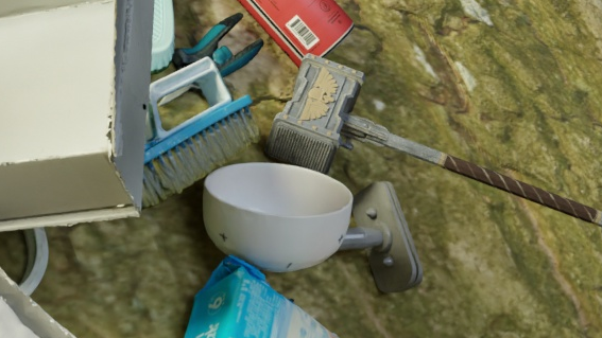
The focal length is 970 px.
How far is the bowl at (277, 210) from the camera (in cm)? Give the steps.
Edges: (202, 213), (351, 213)
True size: about 10.6 cm
Size in the image = 351 - 202 = 149 px
Distance = focal length * true size / size in the image = 970 * 10.6 / 149 = 69.0 cm
